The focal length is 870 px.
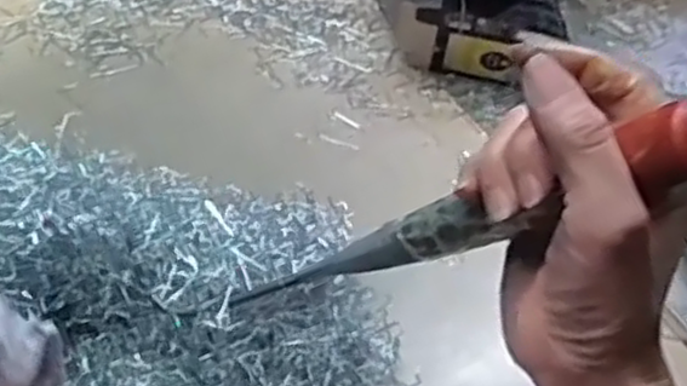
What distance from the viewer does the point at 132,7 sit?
2.315 feet

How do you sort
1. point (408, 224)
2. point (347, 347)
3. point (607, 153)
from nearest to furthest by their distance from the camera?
point (607, 153), point (408, 224), point (347, 347)

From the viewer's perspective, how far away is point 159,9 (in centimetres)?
70.8

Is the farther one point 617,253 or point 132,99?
point 132,99

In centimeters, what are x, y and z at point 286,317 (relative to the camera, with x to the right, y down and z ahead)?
(-3.3, 7.2, 49.9)

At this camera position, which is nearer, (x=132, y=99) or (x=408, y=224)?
(x=408, y=224)

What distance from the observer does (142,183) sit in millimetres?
490

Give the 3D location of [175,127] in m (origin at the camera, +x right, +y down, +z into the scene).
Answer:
(-0.124, -0.048, 0.631)

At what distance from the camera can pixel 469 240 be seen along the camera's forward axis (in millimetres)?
350

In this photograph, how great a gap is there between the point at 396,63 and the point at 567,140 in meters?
0.415

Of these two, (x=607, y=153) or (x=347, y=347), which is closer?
(x=607, y=153)

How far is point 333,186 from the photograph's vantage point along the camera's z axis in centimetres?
61.2

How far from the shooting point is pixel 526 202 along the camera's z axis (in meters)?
0.311

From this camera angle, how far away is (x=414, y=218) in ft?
1.221

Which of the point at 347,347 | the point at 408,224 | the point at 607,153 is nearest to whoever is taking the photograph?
the point at 607,153

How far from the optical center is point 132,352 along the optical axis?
485mm

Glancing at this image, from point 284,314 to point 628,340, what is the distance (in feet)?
0.788

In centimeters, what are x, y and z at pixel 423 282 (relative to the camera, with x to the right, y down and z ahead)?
(5.0, 5.7, 55.3)

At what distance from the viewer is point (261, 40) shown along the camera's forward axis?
69.9 cm

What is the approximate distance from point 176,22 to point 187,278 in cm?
30.7

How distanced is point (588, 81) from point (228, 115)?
38.3 centimetres

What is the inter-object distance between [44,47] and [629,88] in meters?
0.494

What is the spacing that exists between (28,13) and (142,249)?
0.313 meters
